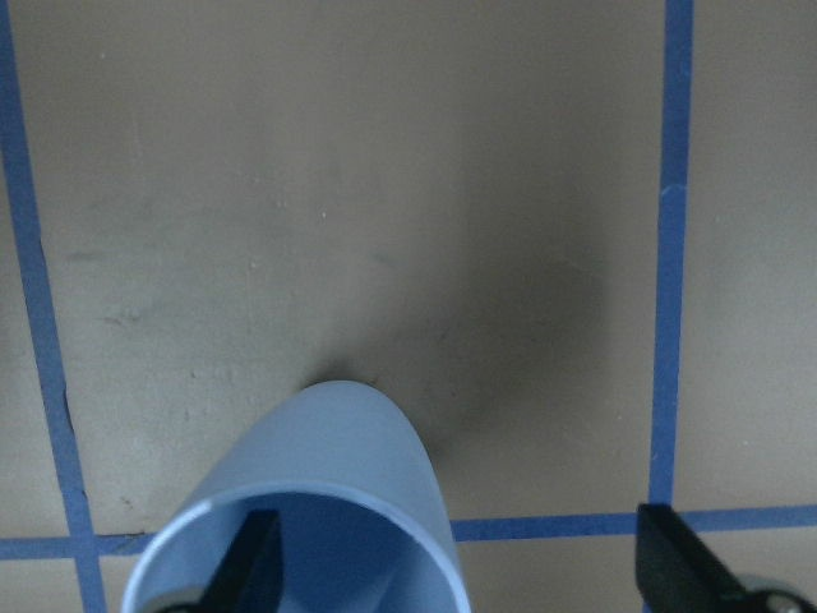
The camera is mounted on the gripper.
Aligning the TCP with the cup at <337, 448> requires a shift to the left.
